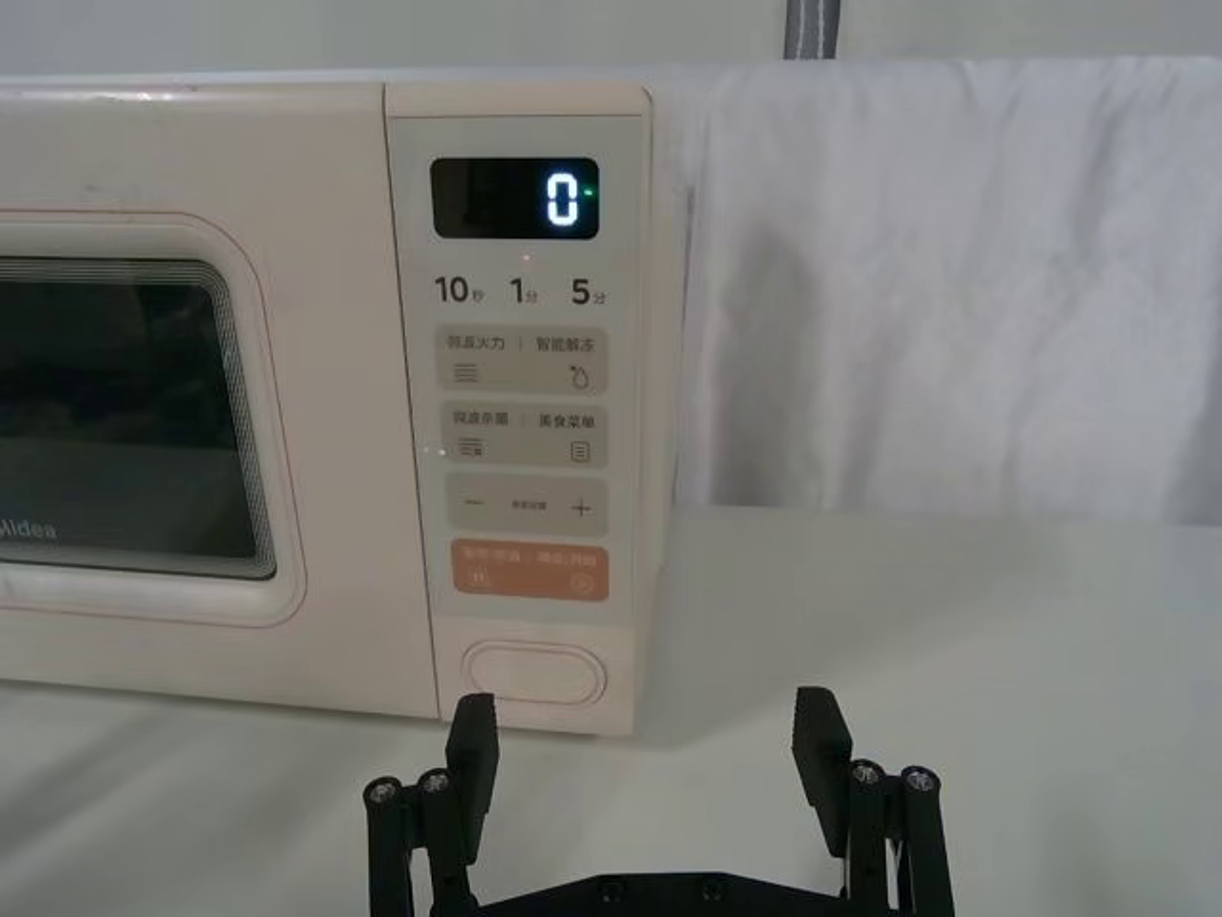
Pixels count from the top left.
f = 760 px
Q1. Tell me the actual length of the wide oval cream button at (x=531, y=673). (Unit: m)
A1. approximately 0.056 m

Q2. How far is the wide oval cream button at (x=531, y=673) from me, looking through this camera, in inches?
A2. approximately 11.7 in

